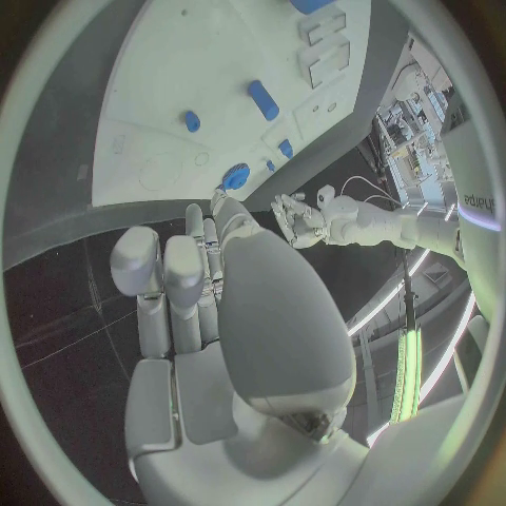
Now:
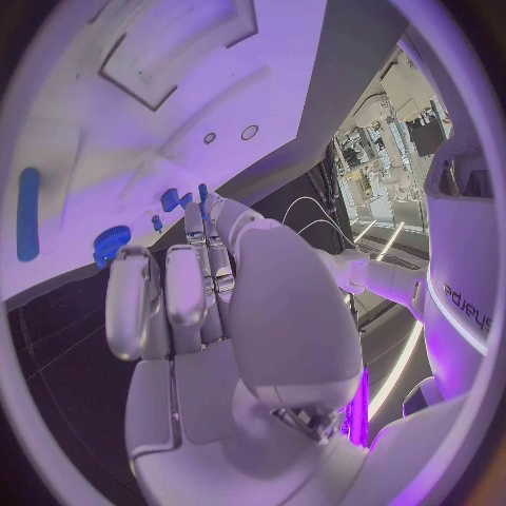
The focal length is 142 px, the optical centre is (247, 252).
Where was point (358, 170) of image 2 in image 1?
[405, 147]
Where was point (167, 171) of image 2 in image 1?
[290, 125]
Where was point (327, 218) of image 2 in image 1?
[379, 187]
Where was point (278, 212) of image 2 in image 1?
[338, 185]
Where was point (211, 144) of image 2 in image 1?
[314, 112]
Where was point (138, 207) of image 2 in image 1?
[264, 149]
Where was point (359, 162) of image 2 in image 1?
[405, 139]
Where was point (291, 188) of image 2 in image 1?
[346, 161]
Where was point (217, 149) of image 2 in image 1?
[316, 116]
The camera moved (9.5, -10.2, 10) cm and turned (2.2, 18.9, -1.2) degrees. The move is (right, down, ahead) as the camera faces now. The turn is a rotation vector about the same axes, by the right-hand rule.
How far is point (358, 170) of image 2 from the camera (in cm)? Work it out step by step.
In image 1: (405, 147)
Lens distortion: too large to triangulate
Depth by eye ~ 228.0 cm
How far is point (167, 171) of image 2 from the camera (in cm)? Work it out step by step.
In image 1: (290, 125)
Lens distortion: too large to triangulate
Depth by eye ~ 13.1 cm
